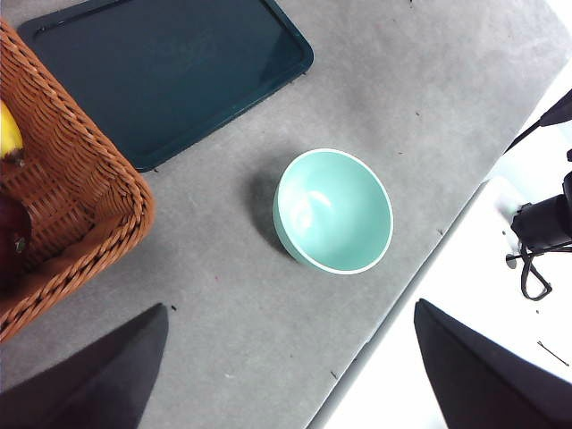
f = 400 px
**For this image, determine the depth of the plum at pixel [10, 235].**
Looks like 0.266 m.

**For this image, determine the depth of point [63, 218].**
Looks like 0.316 m.

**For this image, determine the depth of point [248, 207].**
Looks like 0.392 m.

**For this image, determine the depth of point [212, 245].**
Looks like 0.366 m.

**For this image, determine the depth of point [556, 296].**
Looks like 0.531 m.

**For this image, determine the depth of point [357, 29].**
Looks like 0.539 m.

